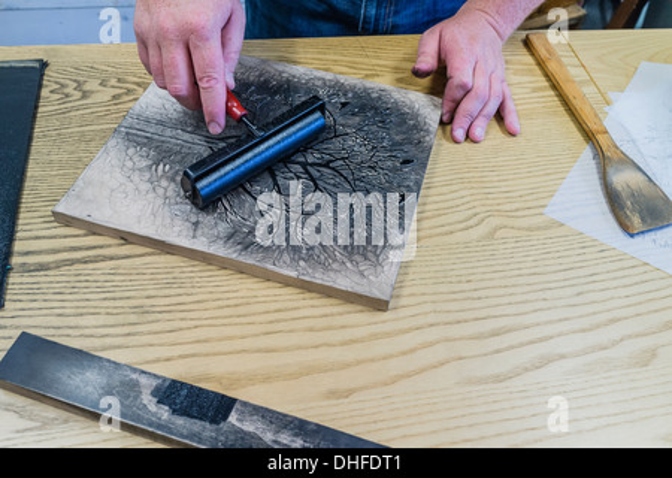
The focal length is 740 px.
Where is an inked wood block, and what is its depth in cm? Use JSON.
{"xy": [288, 200], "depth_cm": 74.9}
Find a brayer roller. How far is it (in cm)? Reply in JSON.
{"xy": [253, 150], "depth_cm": 74.9}
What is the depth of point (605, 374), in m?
0.680
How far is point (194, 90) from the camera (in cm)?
77.9
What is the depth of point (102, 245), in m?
0.731
